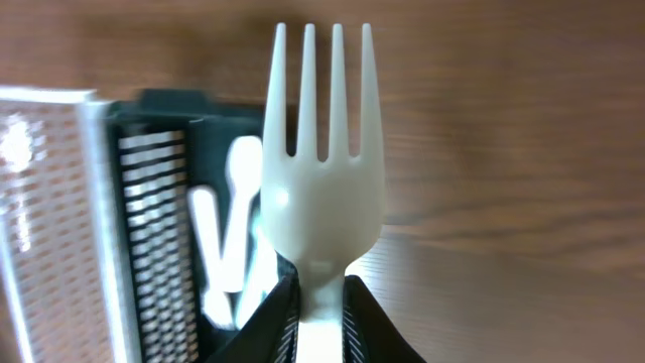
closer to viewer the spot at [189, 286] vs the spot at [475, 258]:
the spot at [475, 258]
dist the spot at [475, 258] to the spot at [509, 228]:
0.035 m
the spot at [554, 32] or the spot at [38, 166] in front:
the spot at [554, 32]
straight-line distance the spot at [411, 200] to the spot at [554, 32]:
0.147 m
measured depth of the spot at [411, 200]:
0.264 m
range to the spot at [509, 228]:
0.249 m
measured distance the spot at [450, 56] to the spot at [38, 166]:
0.364 m
